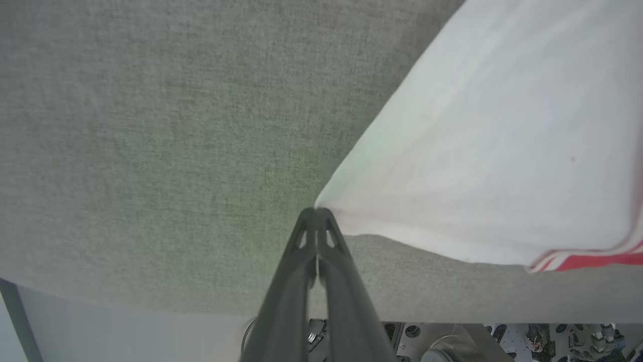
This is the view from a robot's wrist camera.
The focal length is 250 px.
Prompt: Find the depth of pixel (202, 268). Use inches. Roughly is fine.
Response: Somewhere near 5 in.

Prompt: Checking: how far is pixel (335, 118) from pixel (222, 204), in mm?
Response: Looks like 63 mm.

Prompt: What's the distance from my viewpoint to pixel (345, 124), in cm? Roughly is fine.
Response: That's 10 cm.

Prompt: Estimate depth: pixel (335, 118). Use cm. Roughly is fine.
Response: Roughly 10 cm.

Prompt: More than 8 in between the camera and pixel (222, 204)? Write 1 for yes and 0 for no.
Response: 0

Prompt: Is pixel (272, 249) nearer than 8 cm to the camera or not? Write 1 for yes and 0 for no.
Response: 0

